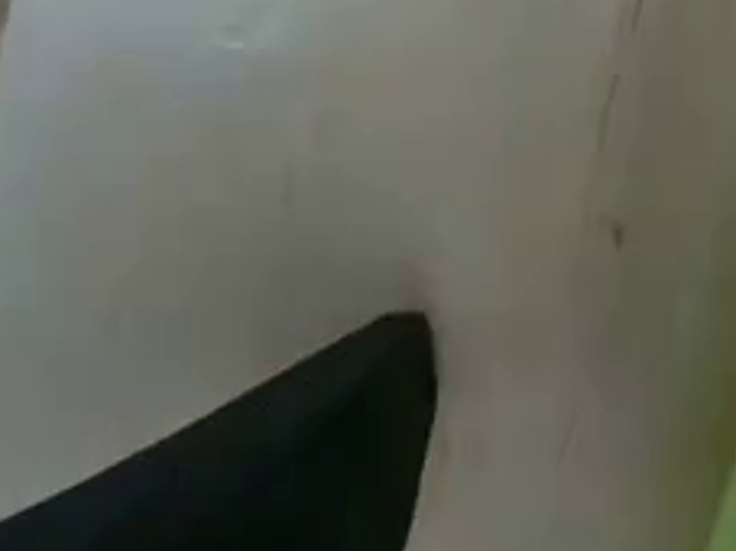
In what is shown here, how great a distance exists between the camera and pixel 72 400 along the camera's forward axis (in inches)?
4.75

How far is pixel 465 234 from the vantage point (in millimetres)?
110

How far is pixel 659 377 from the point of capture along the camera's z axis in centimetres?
11.4

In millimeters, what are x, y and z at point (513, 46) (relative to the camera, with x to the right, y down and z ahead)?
(14, -23, 102)

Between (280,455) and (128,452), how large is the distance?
0.05m

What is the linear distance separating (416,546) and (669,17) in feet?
0.21

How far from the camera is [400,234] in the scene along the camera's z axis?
0.11 m

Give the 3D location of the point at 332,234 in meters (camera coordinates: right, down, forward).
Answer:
(-0.003, -0.004, 0.111)

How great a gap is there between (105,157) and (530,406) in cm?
5.1

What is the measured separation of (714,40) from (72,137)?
64 millimetres

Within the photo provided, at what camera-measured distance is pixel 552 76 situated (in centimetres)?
10.3

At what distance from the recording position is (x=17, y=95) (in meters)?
0.11

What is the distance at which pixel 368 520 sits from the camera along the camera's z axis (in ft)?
0.31

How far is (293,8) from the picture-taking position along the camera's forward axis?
0.10 metres

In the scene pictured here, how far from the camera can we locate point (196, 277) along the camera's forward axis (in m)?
0.11

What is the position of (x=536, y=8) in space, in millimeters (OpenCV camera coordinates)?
(16, -26, 101)

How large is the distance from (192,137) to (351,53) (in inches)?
0.70
